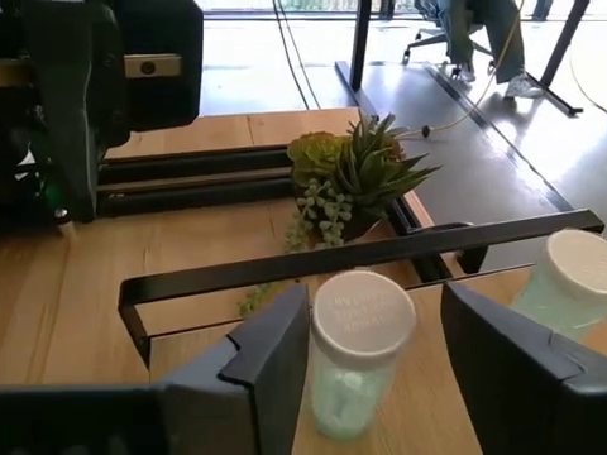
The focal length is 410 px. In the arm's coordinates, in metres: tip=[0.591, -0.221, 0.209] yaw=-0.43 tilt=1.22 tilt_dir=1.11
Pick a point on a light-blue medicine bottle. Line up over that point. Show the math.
Light-blue medicine bottle: at (358, 344)
Where the gripper would land: (383, 297)
Error right in the picture ~ -0.008 m
Error up in the picture ~ -0.015 m
Picture right, in the arm's axes = (cos(yaw), sin(yaw)) = (cos(-0.43), sin(-0.43)) = (0.909, -0.417)
Picture up, in the arm's axes = (-sin(yaw), cos(yaw)) = (0.417, 0.909)
Move = error right * picture right + error up * picture up = -0.008 * (0.909, -0.417) + (-0.015) * (0.417, 0.909) = (-0.014, -0.010) m
New position = tip + move = (0.591, -0.221) + (-0.014, -0.010) = (0.577, -0.231) m
Distance to move = sqrt((-0.014)**2 + (-0.010)**2) = 0.017 m
Lined up to begin with (within 0.02 m)? 0.017 < 0.02, so yes
